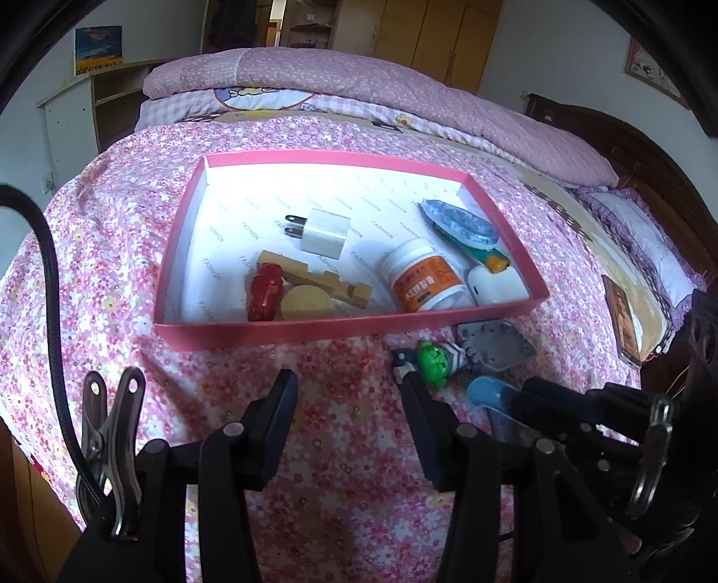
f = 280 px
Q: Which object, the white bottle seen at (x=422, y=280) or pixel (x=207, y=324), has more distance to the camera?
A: the white bottle seen at (x=422, y=280)
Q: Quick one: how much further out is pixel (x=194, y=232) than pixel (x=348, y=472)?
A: ~62mm
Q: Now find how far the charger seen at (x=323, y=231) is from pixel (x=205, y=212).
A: ~110mm
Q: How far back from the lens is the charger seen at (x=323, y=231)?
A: ~175mm
